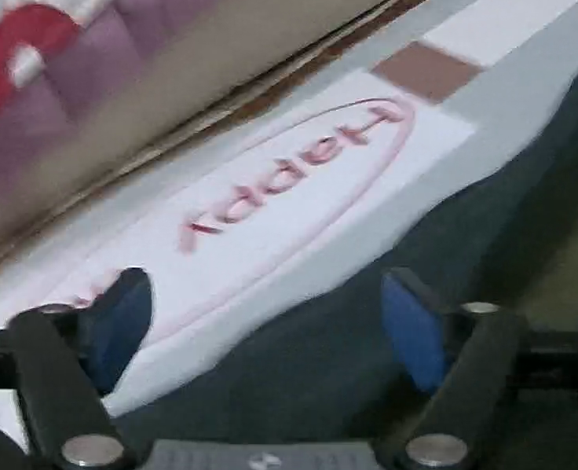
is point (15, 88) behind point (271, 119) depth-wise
Nope.
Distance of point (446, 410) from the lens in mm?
Roughly 74 millimetres.
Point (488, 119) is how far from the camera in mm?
Roughly 293 millimetres.
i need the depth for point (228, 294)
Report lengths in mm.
Roughly 271 millimetres.
